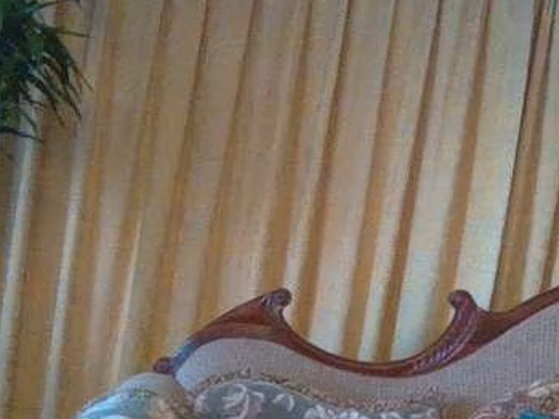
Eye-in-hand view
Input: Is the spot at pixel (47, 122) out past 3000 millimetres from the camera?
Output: no
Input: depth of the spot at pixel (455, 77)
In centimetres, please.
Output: roughly 248.4 centimetres
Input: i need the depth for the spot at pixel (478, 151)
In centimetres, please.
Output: roughly 246.3 centimetres
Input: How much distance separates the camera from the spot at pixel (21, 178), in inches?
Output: roughly 98.4 inches
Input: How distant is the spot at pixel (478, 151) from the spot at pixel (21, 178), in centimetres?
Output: roughly 175.2 centimetres
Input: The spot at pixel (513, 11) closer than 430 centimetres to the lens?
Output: yes
